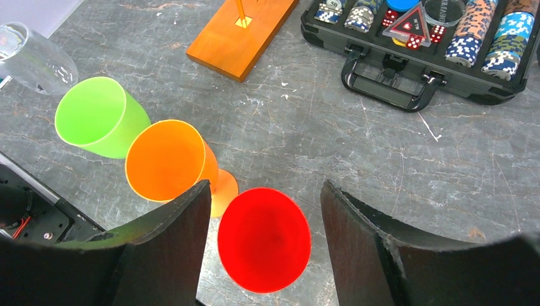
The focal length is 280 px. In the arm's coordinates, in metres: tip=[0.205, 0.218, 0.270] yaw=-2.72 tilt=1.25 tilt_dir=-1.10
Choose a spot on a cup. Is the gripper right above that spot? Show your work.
Cup: at (263, 233)
Where the gripper would land: (282, 215)
Offset right in the picture ≈ -0.020 m
Offset up in the picture ≈ -0.014 m
Picture right, in the arm's axes = (cos(yaw), sin(yaw)) = (cos(-2.72), sin(-2.72)) = (-0.912, -0.409)
Picture up, in the arm's axes = (-sin(yaw), cos(yaw)) = (0.409, -0.912)
Move = offset right × picture right + offset up × picture up = -0.020 × (-0.912, -0.409) + (-0.014) × (0.409, -0.912) = (0.013, 0.021) m
Goal = tip + move = (0.205, 0.218) + (0.013, 0.021) = (0.218, 0.239) m
Distance to move = √(0.013² + 0.021²) = 0.025 m
Lined up (within 0.02 m)? 0.025 ≥ 0.02, so no
